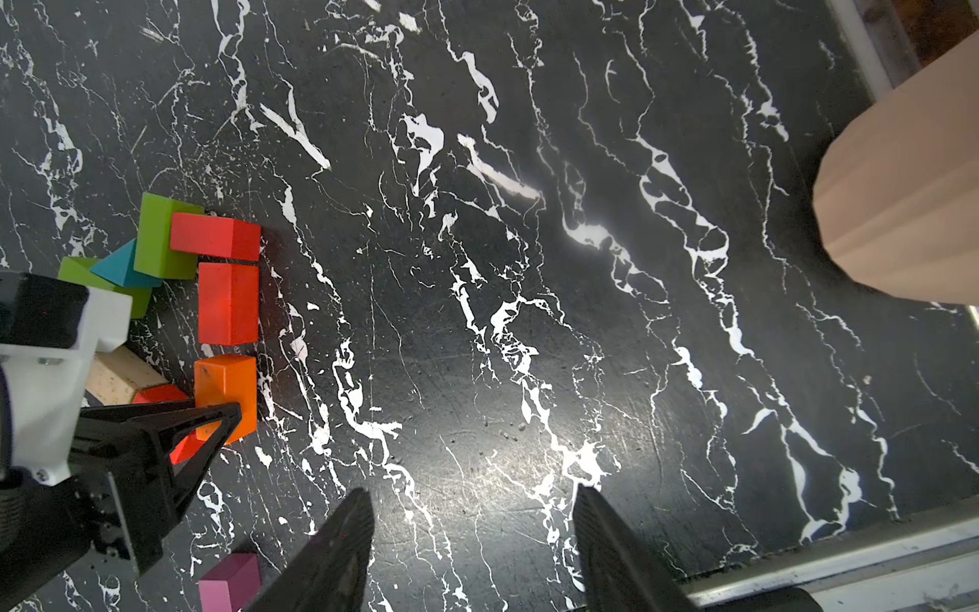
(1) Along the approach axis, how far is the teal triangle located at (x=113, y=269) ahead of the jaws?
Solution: 201 millimetres
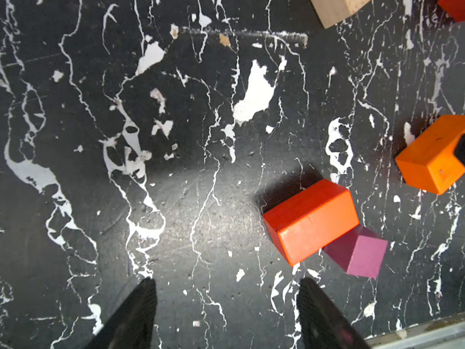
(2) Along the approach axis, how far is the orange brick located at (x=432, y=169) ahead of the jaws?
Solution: 95 millimetres
